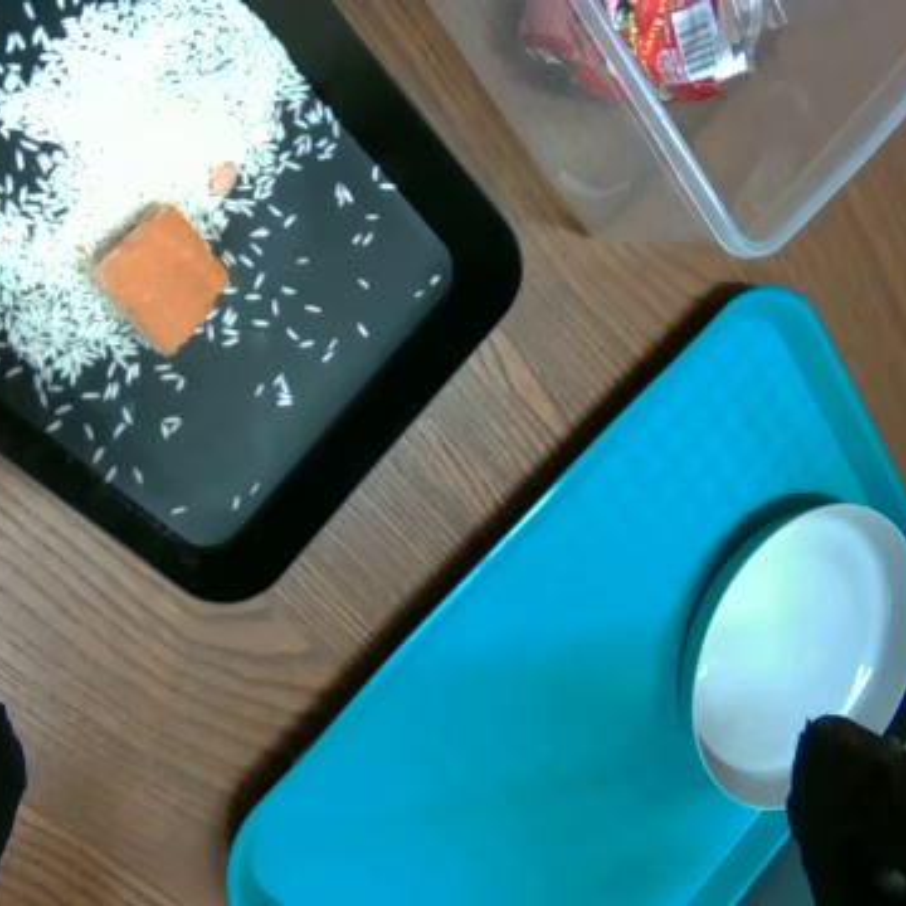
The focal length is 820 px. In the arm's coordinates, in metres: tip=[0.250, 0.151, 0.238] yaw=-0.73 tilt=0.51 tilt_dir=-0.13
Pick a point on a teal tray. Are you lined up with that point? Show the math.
Teal tray: at (497, 783)
Spot straight below the gripper: (139, 437)
Error right in the image ≈ 0.167 m
Error up in the image ≈ -0.189 m
Image right, in the arm's axes = (cos(yaw), sin(yaw)) = (cos(-0.73), sin(-0.73)) = (0.745, -0.667)
Image up, in the arm's axes = (-sin(yaw), cos(yaw)) = (0.667, 0.745)
Move = error right × image right + error up × image up = 0.167 × (0.745, -0.667) + (-0.189) × (0.667, 0.745) = (-0.002, -0.252) m
Goal = tip + move = (0.250, 0.151) + (-0.002, -0.252) = (0.248, -0.101) m
Distance to move = √((-0.002)² + (-0.252)²) = 0.252 m
Lined up (within 0.02 m)? 0.252 ≥ 0.02, so no
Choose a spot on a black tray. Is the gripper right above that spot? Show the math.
Black tray: at (268, 461)
Spot straight below the gripper: (139, 437)
Error right in the image ≈ 0.050 m
Error up in the image ≈ -0.013 m
Image right, in the arm's axes = (cos(yaw), sin(yaw)) = (cos(-0.73), sin(-0.73)) = (0.745, -0.667)
Image up, in the arm's axes = (-sin(yaw), cos(yaw)) = (0.667, 0.745)
Move = error right × image right + error up × image up = 0.050 × (0.745, -0.667) + (-0.013) × (0.667, 0.745) = (0.029, -0.043) m
Goal = tip + move = (0.250, 0.151) + (0.029, -0.043) = (0.279, 0.108) m
Distance to move = √(0.029² + (-0.043)²) = 0.052 m
Lined up (within 0.02 m)? 0.052 ≥ 0.02, so no
